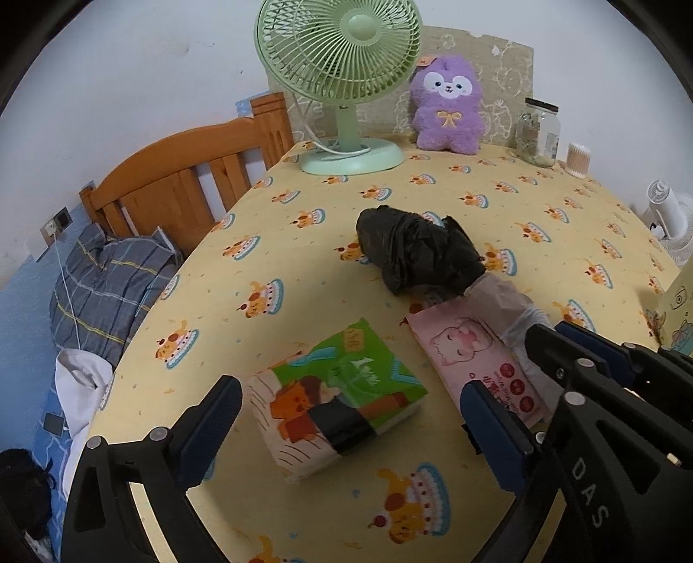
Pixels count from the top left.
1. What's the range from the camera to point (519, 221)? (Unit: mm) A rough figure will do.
around 233 mm
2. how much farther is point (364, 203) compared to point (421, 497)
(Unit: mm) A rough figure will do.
around 185 mm
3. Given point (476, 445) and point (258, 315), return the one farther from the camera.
point (258, 315)
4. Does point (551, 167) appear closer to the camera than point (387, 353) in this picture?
nope
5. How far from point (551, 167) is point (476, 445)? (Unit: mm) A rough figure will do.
around 573 mm
